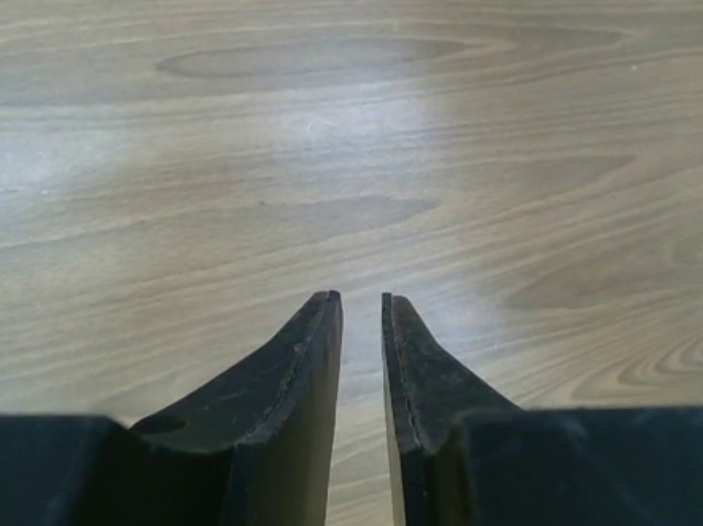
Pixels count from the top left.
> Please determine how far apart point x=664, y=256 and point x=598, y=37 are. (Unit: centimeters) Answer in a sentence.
It comes to 14.2 cm.
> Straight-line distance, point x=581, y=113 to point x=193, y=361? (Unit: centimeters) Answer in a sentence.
It comes to 25.1 cm.
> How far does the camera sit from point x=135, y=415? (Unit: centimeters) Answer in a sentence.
Its depth is about 29.4 cm.
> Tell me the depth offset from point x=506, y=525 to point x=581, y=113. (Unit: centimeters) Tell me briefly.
Roughly 31.9 cm farther from the camera.
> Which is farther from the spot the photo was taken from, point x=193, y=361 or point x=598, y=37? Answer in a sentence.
The more distant is point x=598, y=37.
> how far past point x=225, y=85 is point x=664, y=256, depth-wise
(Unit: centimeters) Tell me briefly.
About 9.4 cm further away.
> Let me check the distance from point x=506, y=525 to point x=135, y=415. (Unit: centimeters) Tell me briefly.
Approximately 29.0 cm.
